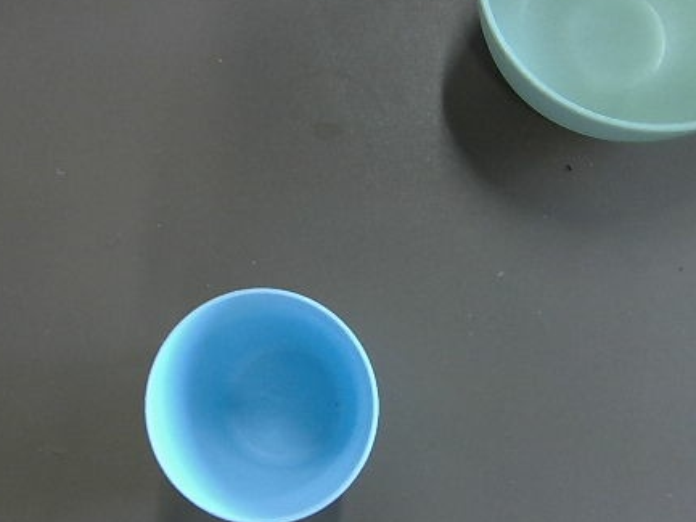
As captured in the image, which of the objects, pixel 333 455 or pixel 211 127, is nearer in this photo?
pixel 333 455

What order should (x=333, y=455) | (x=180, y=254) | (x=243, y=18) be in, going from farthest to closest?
(x=243, y=18), (x=180, y=254), (x=333, y=455)

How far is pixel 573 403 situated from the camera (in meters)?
0.322

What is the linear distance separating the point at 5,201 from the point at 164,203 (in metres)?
0.075

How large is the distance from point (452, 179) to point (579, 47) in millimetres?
84

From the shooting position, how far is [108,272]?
0.335 metres

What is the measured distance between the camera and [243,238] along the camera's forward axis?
338mm

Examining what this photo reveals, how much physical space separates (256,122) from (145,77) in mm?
59

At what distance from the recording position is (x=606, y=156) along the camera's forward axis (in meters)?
0.344

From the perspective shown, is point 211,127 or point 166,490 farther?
point 211,127

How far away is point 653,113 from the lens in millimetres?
329

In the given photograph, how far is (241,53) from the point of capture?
35.6cm

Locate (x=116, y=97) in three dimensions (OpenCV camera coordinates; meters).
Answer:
(-0.110, -0.078, 0.352)

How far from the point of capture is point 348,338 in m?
0.245

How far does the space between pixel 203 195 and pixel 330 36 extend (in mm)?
97

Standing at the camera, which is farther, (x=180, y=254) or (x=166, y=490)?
(x=180, y=254)

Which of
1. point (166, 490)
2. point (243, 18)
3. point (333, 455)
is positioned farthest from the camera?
point (243, 18)

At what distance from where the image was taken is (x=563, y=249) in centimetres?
33.6

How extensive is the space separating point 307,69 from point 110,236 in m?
0.121

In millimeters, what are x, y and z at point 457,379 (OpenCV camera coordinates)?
(47, 52, 325)

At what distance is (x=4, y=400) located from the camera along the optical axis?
0.323 metres

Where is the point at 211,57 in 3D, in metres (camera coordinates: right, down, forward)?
(-0.065, -0.098, 0.355)
